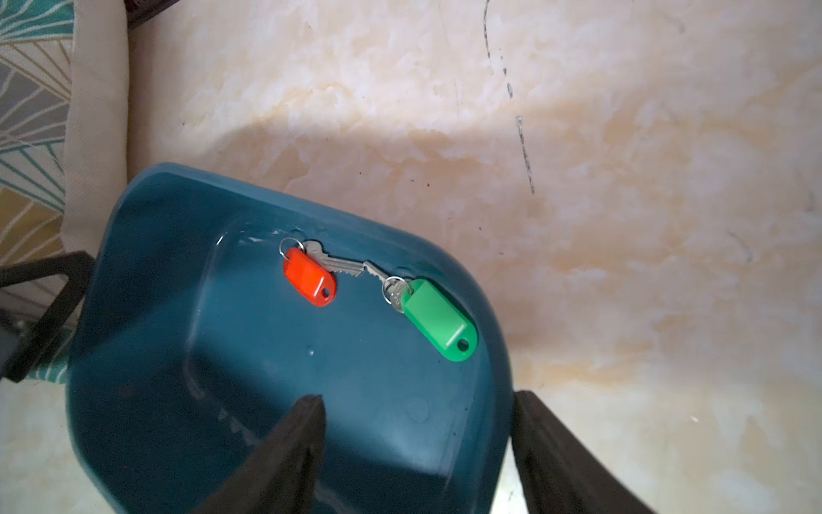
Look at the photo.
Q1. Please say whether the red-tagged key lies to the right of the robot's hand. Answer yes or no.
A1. no

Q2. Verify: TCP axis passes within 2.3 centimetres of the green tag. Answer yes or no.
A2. yes

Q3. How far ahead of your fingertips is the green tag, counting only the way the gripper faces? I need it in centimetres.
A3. 6.4 centimetres

